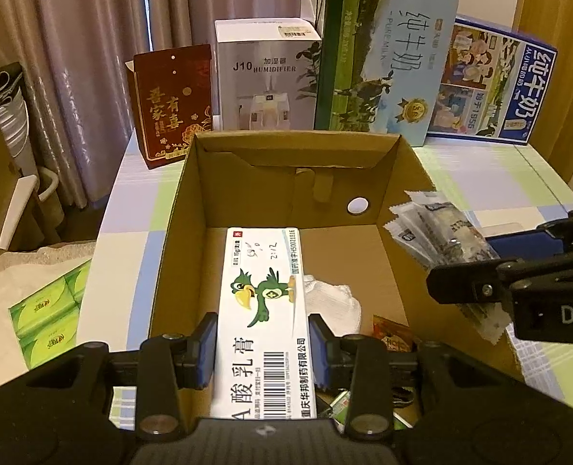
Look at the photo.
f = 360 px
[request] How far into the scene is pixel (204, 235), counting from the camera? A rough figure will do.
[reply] 390 mm.
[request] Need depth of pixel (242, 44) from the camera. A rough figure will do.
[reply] 401 mm.
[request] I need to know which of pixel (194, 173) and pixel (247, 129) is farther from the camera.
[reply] Pixel (247, 129).
